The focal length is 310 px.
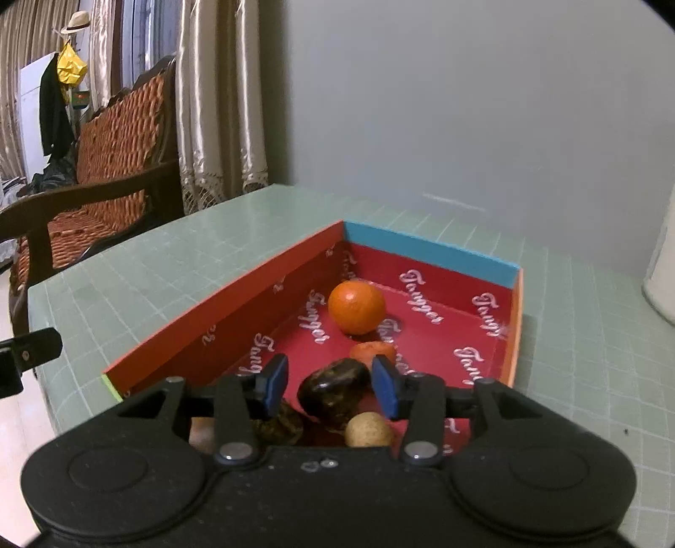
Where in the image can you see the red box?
(219, 307)

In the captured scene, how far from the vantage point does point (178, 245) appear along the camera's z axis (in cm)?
38.5

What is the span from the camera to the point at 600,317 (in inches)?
9.71

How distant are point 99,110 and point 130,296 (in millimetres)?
1788

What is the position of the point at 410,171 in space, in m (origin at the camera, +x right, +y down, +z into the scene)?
(0.141, -0.207, 0.524)

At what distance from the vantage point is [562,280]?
0.310m

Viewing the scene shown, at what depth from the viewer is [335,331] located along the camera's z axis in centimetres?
24.3

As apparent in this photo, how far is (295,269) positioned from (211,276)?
11.8 centimetres

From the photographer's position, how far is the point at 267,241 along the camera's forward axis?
0.390 m

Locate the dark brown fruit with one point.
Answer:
(333, 392)

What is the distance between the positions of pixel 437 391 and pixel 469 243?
36.4 centimetres

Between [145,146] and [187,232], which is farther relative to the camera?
[145,146]

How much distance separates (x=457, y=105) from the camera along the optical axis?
417 mm

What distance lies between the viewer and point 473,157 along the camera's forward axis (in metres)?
0.443

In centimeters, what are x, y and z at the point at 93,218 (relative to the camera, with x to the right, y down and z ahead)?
(-108.7, -31.1, 111.1)

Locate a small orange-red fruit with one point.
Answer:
(371,350)

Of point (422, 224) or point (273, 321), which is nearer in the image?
point (273, 321)

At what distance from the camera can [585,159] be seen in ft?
1.061

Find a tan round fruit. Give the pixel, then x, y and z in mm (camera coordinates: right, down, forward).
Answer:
[368, 429], at (18, 68, 139)

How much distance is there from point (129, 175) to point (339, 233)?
2.033ft

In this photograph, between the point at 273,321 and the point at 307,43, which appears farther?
the point at 307,43
